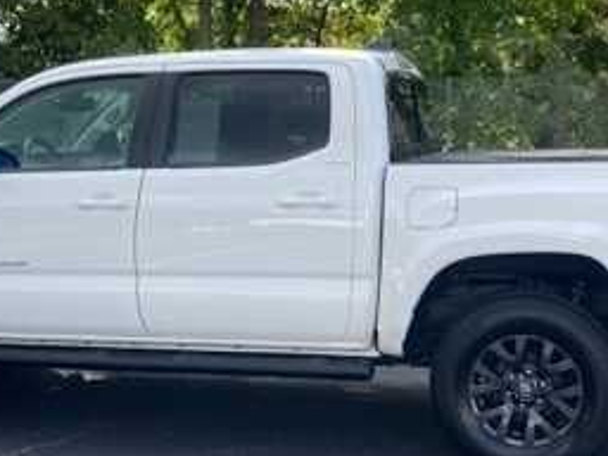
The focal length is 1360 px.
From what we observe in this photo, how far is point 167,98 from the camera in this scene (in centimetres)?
673

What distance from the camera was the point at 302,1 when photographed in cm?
2606

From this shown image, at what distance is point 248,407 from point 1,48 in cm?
1734

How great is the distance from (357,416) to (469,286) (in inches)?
55.3

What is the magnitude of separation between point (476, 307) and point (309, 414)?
1634 mm

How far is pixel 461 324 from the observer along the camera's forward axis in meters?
6.31

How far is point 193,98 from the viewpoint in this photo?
671 centimetres

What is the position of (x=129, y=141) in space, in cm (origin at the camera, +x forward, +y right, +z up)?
(673, -87, 43)

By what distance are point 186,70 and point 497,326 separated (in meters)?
2.00

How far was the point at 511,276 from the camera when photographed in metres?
6.42

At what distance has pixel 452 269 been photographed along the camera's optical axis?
248 inches

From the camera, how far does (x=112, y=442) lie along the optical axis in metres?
6.95

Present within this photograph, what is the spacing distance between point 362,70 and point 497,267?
45.5 inches

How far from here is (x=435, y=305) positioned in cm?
643

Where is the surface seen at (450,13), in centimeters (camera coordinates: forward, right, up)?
(2386, 255, 376)

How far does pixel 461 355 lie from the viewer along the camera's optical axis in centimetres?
627

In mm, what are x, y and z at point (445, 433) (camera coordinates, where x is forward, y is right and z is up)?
(6464, 667, -972)

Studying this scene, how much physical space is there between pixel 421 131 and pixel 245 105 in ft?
3.68
